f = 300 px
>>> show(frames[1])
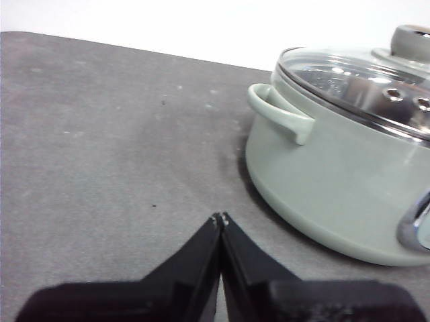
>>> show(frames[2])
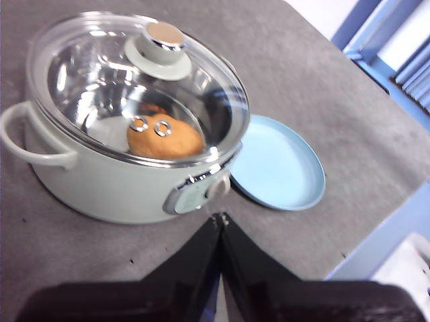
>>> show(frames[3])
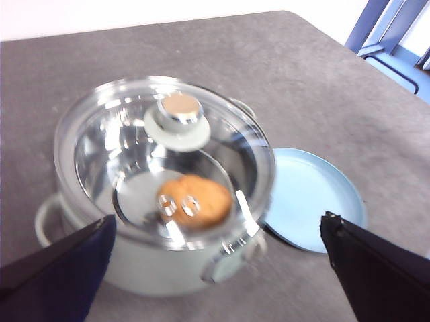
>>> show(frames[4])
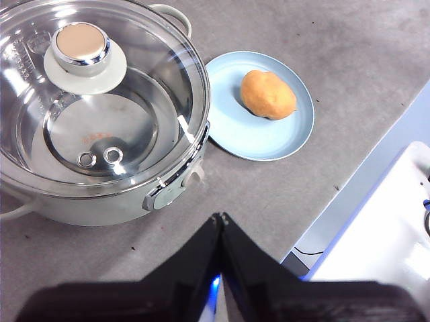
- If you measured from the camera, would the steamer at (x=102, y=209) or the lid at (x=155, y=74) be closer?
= steamer
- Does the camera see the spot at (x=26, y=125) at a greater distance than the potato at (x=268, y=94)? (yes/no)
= no
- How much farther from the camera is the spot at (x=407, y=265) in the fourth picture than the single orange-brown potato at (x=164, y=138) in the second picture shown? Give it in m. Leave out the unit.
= 0.115
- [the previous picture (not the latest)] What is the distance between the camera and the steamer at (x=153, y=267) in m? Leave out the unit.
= 0.290
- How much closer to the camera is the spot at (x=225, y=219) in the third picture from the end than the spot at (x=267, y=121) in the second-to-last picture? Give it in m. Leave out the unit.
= 0.519
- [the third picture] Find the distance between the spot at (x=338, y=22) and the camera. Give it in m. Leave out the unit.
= 1.400
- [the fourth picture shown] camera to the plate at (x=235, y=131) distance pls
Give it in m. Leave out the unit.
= 0.482
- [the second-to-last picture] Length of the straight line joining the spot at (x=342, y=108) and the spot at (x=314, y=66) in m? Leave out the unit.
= 0.181
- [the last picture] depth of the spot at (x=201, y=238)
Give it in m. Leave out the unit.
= 0.105
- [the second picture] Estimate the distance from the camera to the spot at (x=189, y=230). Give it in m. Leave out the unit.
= 0.401
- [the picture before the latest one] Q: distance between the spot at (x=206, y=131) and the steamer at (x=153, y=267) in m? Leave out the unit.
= 0.146
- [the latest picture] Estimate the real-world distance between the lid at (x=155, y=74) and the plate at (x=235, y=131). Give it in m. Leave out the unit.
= 0.149
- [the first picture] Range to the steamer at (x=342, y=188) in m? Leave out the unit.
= 0.242
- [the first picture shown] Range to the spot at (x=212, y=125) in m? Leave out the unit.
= 0.467
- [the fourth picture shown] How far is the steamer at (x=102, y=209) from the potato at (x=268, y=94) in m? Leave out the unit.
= 0.288
